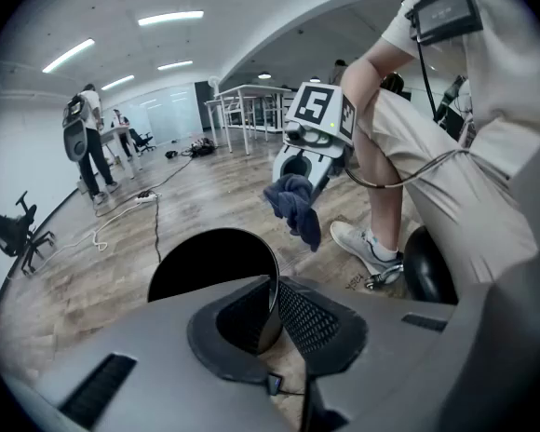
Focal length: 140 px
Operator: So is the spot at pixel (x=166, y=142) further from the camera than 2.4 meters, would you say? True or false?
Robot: true
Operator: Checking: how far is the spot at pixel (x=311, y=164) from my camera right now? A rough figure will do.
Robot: about 20 centimeters
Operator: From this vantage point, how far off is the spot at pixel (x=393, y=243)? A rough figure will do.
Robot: about 34 centimeters
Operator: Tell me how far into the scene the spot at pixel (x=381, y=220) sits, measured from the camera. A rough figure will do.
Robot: about 34 centimeters
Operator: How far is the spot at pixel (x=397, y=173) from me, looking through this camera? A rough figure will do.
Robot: about 25 centimeters
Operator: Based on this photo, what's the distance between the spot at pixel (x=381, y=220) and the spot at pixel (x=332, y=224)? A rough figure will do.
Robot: about 24 centimeters
